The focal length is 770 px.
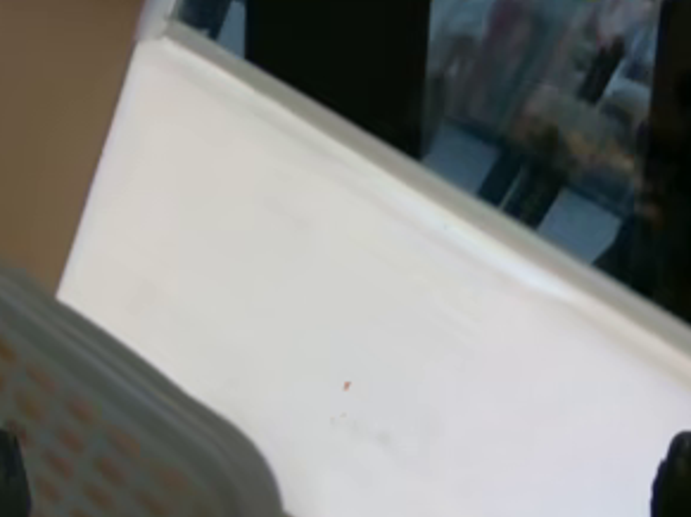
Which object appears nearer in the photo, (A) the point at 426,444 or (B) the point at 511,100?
(B) the point at 511,100

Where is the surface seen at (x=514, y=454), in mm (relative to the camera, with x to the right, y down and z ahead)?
(147, 170, 689)

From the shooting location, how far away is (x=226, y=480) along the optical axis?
1.451ft

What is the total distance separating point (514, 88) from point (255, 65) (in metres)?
0.248

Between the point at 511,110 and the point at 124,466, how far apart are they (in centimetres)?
40.2

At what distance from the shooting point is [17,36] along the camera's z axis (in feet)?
2.004

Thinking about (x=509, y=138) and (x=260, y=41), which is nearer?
(x=509, y=138)

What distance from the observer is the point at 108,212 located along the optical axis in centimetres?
82.0

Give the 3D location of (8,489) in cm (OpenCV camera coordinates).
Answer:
(-4.1, 2.8, 9.5)

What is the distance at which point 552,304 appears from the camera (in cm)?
64.0

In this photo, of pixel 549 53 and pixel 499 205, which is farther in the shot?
pixel 499 205

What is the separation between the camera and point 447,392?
70.1 cm

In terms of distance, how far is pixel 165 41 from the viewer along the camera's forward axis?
0.743 m

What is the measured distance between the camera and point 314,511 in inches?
31.43

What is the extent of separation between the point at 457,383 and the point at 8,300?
384 millimetres

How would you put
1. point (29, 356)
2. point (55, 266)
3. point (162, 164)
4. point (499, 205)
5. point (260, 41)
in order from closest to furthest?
point (29, 356) < point (499, 205) < point (260, 41) < point (162, 164) < point (55, 266)

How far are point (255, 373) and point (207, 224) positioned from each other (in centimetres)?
15.8

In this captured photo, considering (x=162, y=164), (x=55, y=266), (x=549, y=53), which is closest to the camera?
(x=549, y=53)

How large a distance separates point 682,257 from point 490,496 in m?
0.272

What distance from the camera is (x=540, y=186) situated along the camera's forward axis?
64.3 centimetres

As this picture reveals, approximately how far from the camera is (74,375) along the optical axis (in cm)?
47.4

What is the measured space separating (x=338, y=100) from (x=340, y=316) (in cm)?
20.0

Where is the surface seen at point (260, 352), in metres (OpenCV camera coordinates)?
(-0.086, 0.092, 0.779)
